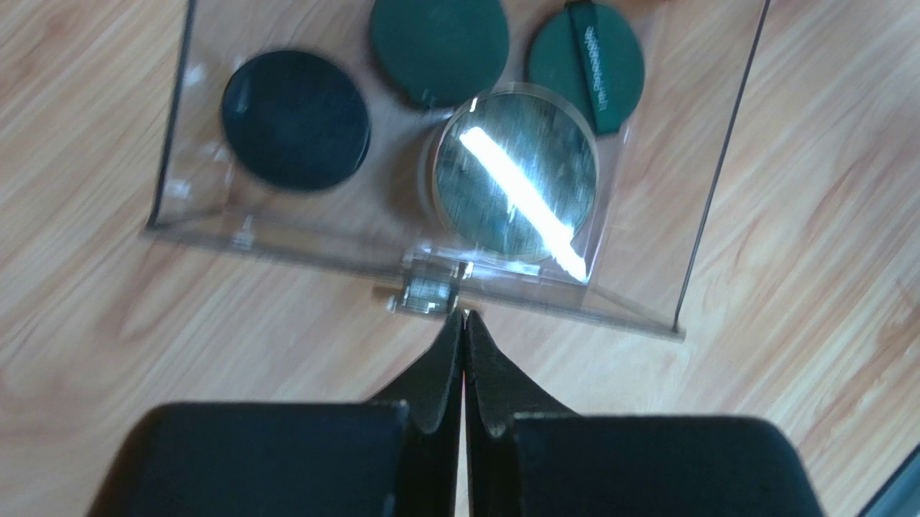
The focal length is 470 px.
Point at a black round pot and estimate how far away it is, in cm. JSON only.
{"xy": [296, 120], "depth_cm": 14.4}
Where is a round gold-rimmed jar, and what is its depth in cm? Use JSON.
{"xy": [512, 174], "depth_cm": 14.5}
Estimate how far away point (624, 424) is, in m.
0.03
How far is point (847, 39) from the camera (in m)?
0.23
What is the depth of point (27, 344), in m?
0.17
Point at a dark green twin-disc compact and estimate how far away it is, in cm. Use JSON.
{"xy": [440, 48], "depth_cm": 16.7}
